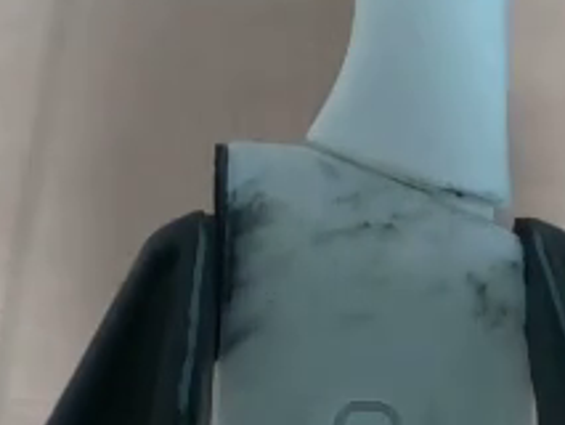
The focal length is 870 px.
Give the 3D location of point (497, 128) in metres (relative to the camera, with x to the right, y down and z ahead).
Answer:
(0.037, -0.014, 0.150)

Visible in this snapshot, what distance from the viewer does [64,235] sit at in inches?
8.32

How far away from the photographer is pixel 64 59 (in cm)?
22.7

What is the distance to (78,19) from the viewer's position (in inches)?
9.07

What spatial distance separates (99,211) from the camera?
0.213 m

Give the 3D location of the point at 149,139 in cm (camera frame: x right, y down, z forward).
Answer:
(-3.3, -1.8, 21.9)

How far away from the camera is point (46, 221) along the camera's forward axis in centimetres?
21.3

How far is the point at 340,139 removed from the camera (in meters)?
0.144

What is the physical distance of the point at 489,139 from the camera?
5.83 inches

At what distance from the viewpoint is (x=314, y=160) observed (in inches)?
5.48

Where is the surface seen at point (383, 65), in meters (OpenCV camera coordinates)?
(0.017, -0.024, 0.147)

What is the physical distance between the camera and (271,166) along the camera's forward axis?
0.139 meters
